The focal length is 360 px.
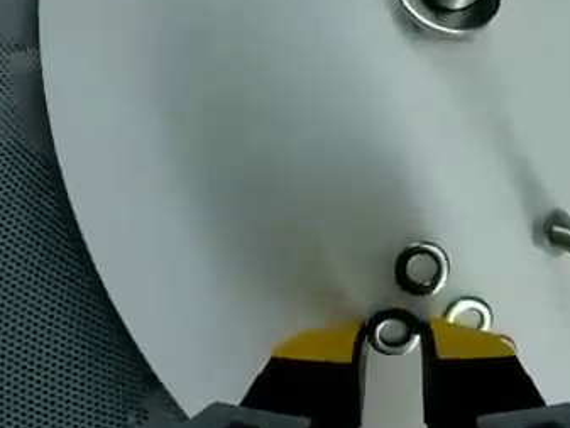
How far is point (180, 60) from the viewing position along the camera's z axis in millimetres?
134

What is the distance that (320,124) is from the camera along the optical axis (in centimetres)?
12.3

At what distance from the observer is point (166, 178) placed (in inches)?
5.52

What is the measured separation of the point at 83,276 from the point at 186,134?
3.75 inches

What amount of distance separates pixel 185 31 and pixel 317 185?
85 mm

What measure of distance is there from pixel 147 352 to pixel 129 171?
8.3cm

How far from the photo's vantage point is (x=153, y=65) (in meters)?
0.137

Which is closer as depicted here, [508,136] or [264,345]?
[508,136]

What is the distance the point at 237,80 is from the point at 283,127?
26mm

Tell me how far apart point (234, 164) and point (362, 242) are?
2.16 inches

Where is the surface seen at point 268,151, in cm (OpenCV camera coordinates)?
(-0.6, -2.2, 12.9)

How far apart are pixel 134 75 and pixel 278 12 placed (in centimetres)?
6.9

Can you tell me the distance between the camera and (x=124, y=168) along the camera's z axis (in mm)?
145

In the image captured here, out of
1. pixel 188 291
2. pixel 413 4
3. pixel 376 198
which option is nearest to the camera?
pixel 413 4

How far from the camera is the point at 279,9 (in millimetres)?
122

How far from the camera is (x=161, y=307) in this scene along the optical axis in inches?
5.84

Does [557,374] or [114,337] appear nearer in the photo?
[557,374]

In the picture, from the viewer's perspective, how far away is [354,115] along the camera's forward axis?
0.120 meters

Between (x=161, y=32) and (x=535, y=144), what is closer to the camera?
(x=535, y=144)

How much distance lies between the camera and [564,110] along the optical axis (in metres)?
0.100

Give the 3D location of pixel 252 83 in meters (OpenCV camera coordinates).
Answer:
(-0.013, -0.048, 0.127)

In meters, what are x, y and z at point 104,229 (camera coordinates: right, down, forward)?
(-0.085, 0.009, 0.152)

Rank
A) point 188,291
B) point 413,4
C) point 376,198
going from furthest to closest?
point 188,291 > point 376,198 > point 413,4
